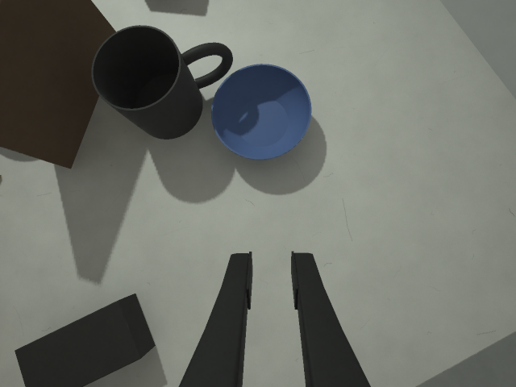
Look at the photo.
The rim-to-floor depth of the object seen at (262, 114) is 27 mm.
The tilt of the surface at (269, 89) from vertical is 50°.
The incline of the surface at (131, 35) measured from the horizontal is 90°.
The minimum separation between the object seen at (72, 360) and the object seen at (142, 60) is 153 mm.
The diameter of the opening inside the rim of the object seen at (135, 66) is 71 mm.
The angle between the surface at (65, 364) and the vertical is 90°.
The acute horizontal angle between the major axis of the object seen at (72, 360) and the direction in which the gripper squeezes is 25°.
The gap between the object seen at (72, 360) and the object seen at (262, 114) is 160 mm.
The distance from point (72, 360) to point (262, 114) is 274 mm.
